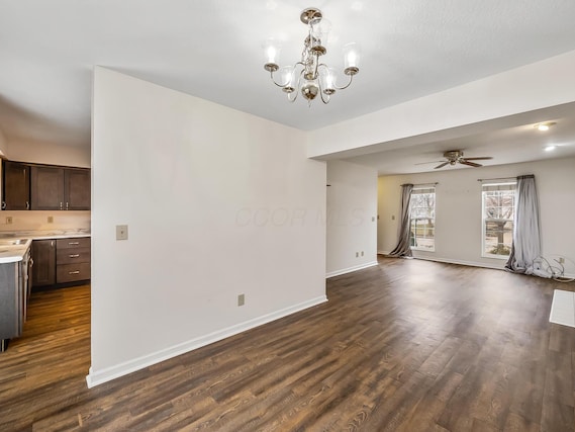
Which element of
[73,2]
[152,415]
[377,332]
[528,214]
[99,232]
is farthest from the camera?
[528,214]

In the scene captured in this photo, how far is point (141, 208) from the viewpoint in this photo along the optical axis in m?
2.48

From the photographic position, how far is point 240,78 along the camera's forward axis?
2.36 m

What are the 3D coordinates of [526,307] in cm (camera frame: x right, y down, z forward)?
(346, 131, 383)

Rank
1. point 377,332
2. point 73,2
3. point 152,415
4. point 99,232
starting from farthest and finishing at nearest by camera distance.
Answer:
point 377,332 → point 99,232 → point 152,415 → point 73,2

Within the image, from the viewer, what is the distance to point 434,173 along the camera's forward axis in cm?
738

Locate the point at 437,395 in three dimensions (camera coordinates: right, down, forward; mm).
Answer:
(1125, 1343, 2023)

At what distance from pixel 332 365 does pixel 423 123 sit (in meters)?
2.41

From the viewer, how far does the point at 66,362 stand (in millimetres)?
2566

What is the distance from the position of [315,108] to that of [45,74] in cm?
238

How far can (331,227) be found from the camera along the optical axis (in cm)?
589

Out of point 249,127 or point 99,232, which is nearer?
point 99,232

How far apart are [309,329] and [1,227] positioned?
17.3 feet

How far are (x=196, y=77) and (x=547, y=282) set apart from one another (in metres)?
6.86

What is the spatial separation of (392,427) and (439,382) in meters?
0.69

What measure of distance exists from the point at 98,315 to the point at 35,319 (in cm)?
203

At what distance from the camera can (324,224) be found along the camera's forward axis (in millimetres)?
4159

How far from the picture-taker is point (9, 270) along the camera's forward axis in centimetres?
273

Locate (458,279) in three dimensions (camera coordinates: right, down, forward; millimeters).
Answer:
(3418, 1272, 5363)

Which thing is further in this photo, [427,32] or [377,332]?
[377,332]

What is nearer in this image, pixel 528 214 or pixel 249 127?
pixel 249 127

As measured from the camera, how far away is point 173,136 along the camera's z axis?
8.67 feet

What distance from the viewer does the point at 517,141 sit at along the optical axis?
13.6ft
